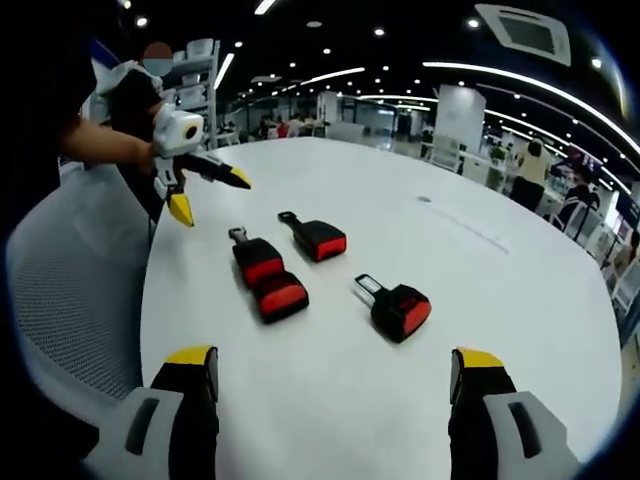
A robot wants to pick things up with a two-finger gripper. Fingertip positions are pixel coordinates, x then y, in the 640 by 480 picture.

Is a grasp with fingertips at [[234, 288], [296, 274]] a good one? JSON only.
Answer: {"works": true}

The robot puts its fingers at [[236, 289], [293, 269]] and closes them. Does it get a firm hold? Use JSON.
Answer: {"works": true}

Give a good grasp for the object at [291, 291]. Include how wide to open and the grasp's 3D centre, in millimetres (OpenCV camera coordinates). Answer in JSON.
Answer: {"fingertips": [[237, 288], [291, 268]], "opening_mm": 71, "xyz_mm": [-74, 37, 243]}

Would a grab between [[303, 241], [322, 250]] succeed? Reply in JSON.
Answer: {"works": false, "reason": "too_narrow"}

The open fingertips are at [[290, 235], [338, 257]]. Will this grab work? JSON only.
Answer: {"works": true}

